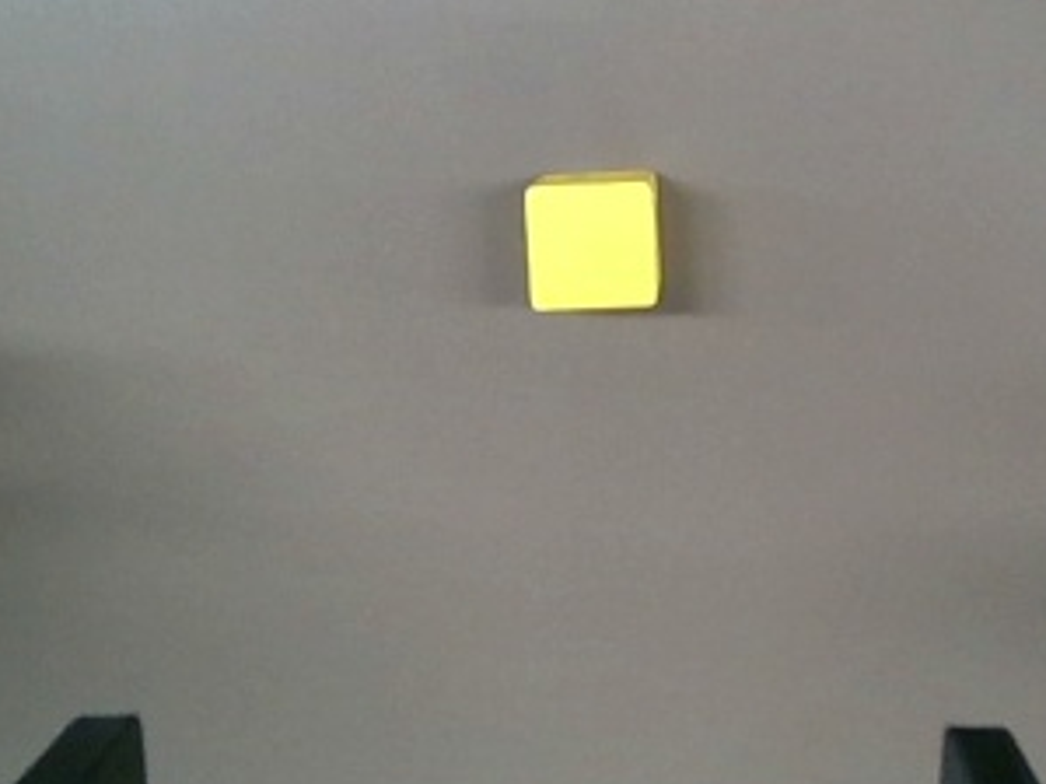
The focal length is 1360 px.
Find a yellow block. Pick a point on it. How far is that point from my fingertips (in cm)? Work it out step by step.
Where the fingertips would meet: at (556, 761), depth: about 16.4 cm
Yellow block: at (592, 225), depth: about 52.7 cm
Ahead = object depth - fingertip depth = 52.7 - 16.4 = 36.3 cm
Right of the fingertips: about -1.0 cm
Down from the fingertips: about -7.6 cm
Total distance = sqrt(ahead^2 + right^2 + down^2) = sqrt(36.3^2 + (-1.0)^2 + (-7.6)^2) = 37.1 cm
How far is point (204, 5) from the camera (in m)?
0.57
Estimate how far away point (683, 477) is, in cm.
59.0
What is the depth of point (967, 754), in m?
0.15
